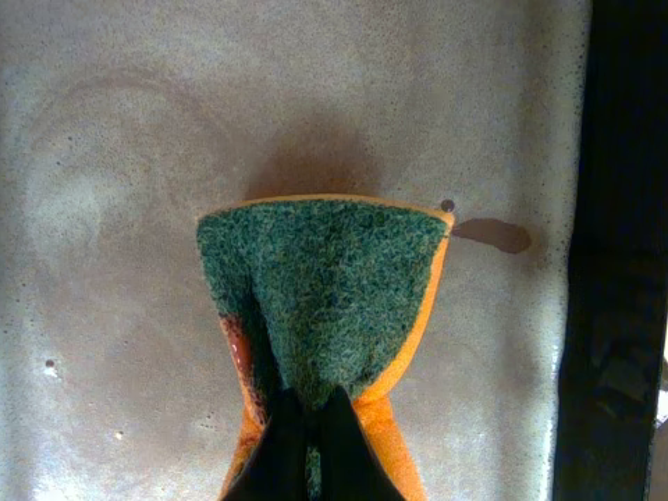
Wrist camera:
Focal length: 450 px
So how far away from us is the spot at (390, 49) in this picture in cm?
The camera is 12.2cm from the spot at (390, 49).

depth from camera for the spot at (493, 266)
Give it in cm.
13.1cm from the camera.

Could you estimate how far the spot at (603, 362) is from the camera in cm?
Estimated at 12.6cm.

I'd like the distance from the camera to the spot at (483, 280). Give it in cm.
Roughly 13.1cm from the viewpoint.

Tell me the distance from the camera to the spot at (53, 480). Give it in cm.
The spot at (53, 480) sits about 13.0cm away.

